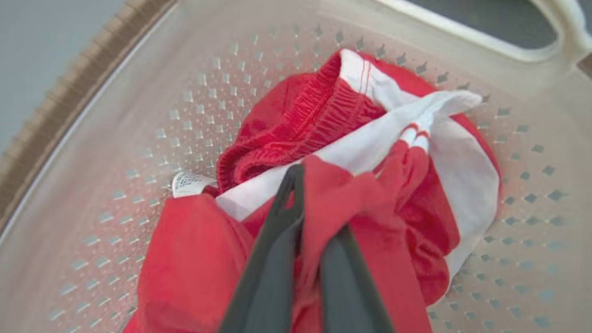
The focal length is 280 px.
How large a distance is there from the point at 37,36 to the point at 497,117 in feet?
1.413

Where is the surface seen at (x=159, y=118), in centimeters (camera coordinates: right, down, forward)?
(-6.5, -2.3, 13.5)

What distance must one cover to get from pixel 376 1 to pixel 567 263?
16.6cm

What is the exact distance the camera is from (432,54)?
14.2 centimetres

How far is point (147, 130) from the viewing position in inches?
5.23

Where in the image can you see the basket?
(101, 132)

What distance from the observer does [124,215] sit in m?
0.140

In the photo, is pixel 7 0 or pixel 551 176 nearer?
pixel 551 176

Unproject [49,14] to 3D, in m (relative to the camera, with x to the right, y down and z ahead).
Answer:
(-0.272, -0.167, 0.295)

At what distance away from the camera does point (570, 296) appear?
0.134m

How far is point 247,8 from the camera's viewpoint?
5.12 inches

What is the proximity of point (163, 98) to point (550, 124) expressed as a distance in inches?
7.51

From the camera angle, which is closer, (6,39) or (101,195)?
(101,195)

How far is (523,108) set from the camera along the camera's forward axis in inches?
5.51

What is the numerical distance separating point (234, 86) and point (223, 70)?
0.013 metres

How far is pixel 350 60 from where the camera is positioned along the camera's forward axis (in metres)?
0.152

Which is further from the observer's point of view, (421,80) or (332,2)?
(421,80)

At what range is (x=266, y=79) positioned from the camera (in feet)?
0.561
